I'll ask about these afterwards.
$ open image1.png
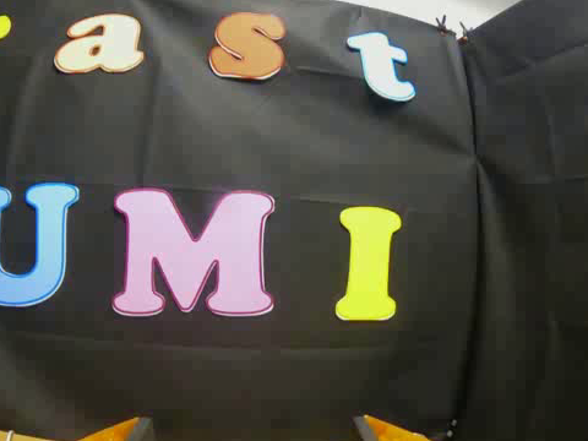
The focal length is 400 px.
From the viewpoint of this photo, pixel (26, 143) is 77.4 cm away.
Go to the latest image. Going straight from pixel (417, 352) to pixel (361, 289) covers 23.0 cm.
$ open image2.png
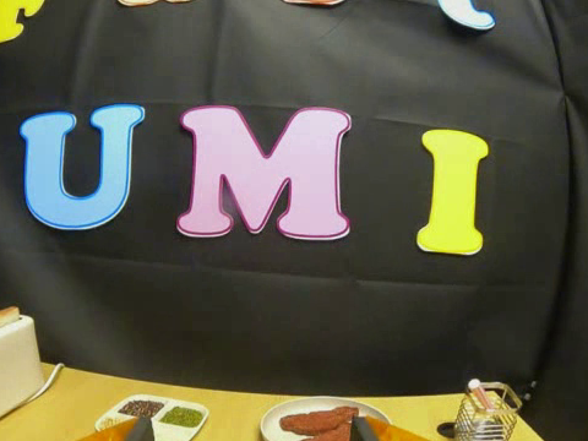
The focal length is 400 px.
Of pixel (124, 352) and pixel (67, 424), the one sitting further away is pixel (124, 352).
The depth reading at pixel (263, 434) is 43.8 cm.
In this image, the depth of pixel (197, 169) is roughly 77.5 cm.
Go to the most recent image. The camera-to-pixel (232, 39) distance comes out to 80.4 cm.
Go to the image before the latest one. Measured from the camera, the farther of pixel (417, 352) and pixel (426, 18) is pixel (426, 18).
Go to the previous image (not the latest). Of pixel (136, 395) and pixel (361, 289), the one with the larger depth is pixel (361, 289).
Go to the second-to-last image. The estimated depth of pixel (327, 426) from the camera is 79.5 cm.
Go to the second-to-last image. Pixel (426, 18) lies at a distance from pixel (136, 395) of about 153.2 cm.
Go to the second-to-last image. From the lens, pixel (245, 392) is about 77.1 cm away.
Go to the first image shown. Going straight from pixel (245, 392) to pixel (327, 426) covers 21.9 cm.
